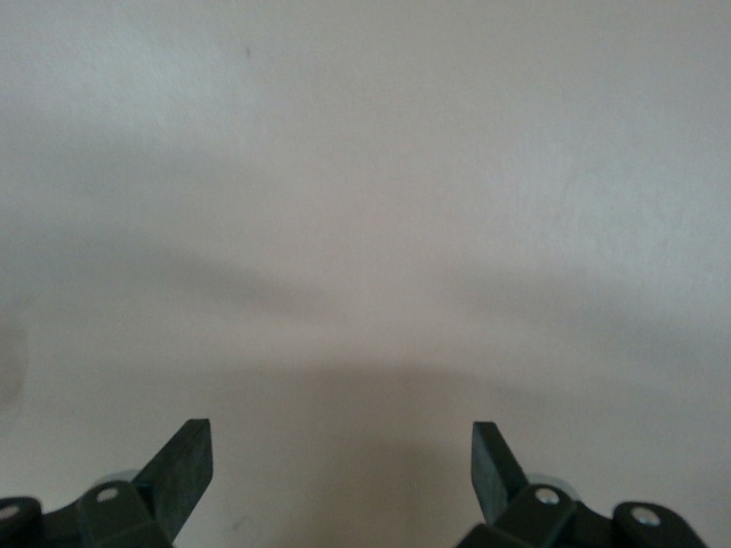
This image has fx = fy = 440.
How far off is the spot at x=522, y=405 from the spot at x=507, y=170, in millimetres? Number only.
186

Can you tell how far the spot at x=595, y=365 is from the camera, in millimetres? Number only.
347

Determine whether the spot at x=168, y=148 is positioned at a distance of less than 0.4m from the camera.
yes

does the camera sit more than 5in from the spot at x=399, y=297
yes

